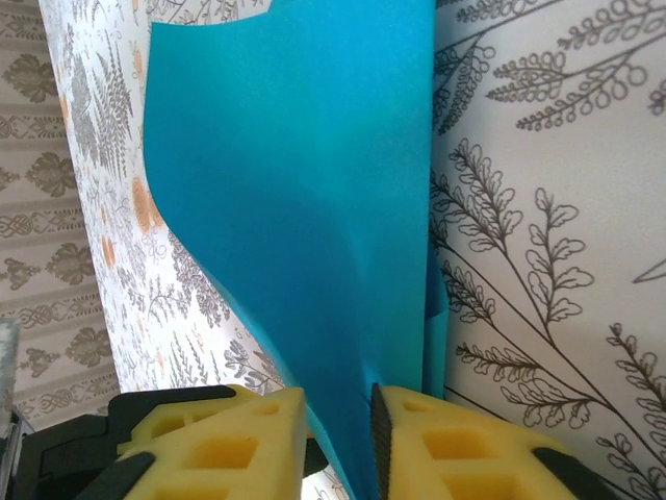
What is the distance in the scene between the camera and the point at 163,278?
27.5 centimetres

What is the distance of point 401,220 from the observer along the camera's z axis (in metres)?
0.083

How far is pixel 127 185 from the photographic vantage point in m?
0.313

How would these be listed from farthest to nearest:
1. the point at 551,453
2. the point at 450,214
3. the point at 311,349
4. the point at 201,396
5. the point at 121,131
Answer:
the point at 121,131
the point at 201,396
the point at 311,349
the point at 450,214
the point at 551,453

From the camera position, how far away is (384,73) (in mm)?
79

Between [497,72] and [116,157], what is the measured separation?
0.330 metres

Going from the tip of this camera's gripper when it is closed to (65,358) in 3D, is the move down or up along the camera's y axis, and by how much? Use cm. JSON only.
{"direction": "down", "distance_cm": 14.2}

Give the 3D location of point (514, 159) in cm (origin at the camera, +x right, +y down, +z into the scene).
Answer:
(3.1, -1.5, 7.0)

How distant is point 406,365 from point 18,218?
2.352 ft

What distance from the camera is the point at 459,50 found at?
0.242ft

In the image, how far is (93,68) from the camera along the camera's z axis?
332mm

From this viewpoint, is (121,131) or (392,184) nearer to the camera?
(392,184)

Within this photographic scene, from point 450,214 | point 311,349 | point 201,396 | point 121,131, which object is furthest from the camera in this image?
point 121,131

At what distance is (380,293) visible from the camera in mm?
90

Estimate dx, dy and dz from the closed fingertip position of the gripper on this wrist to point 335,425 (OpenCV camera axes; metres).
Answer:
(-0.001, 0.010, 0.011)

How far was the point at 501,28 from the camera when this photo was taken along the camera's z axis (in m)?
0.067

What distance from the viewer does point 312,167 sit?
0.318 feet

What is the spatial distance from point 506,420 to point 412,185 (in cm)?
5.0

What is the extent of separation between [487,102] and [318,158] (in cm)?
3.9

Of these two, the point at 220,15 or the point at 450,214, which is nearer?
the point at 450,214

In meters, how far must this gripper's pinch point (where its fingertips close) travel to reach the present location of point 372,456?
0.022

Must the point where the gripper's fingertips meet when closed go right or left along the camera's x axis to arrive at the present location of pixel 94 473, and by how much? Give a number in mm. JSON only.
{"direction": "left", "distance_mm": 65}

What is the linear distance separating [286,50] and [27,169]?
2.252 feet

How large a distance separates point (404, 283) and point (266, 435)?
1.55 inches

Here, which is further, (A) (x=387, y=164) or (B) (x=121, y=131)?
(B) (x=121, y=131)

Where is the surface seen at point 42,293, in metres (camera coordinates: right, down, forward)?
(-0.461, 0.068, 0.629)

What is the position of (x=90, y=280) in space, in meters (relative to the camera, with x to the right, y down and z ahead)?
(-0.409, 0.052, 0.670)
